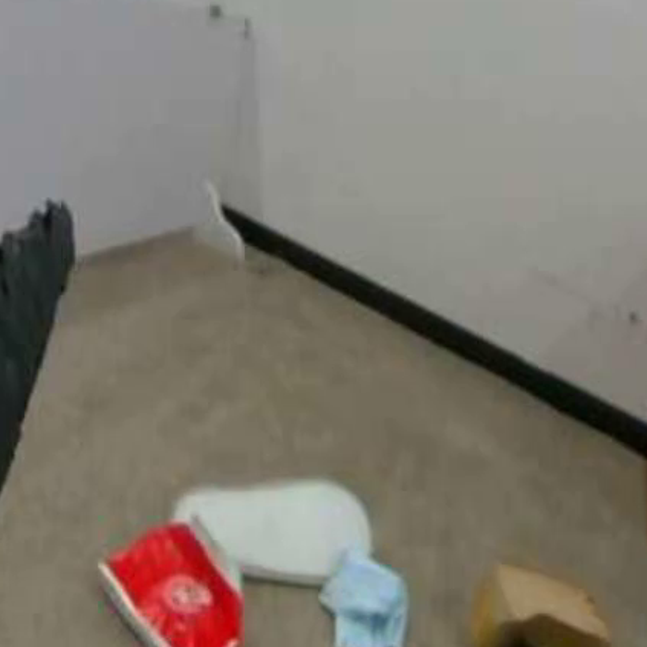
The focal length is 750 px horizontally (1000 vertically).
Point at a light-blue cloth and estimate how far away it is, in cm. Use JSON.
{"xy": [366, 598], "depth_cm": 85.1}
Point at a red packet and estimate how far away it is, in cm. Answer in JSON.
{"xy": [173, 583], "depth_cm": 76.7}
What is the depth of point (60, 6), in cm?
122.4
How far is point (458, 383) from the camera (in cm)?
152.1
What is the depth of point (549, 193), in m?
1.559
